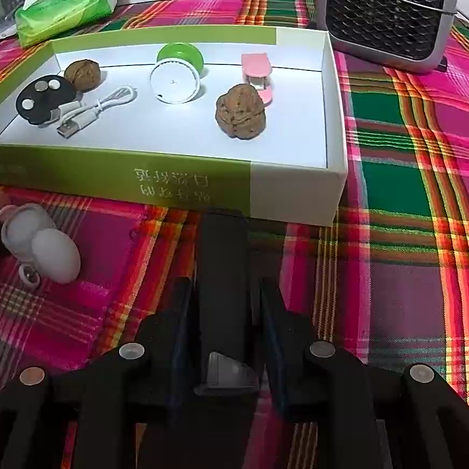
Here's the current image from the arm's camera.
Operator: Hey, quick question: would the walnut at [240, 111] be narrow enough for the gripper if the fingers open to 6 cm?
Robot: yes
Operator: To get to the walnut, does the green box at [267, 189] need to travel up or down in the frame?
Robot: up
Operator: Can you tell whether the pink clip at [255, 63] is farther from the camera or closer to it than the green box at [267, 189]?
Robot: farther
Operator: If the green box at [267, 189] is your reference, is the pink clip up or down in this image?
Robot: up
